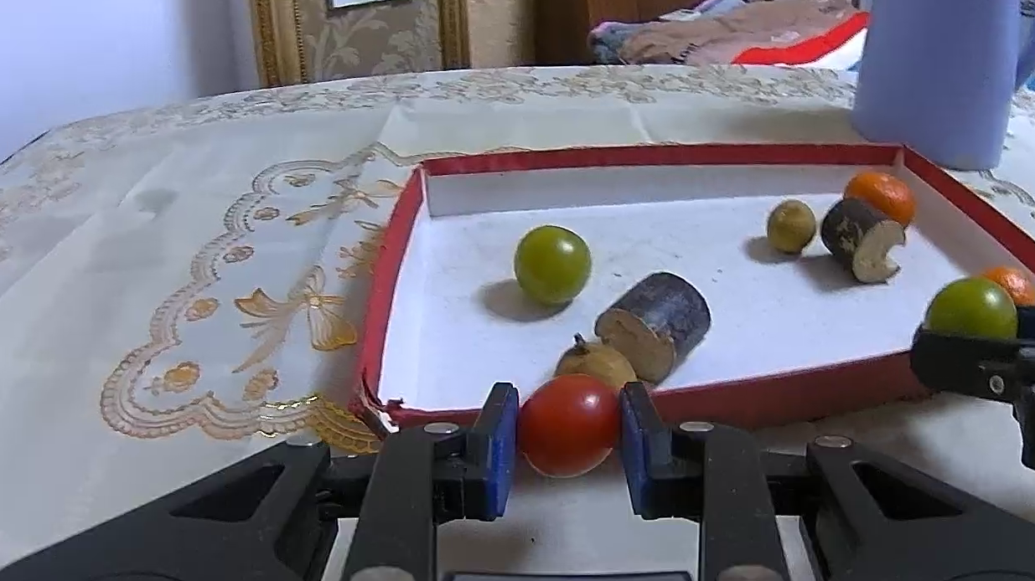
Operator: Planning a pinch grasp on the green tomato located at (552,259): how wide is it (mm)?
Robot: roughly 34 millimeters
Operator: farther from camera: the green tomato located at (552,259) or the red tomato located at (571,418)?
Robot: The green tomato is the farther one.
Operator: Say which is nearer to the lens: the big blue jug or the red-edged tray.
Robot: The red-edged tray is the nearer one.
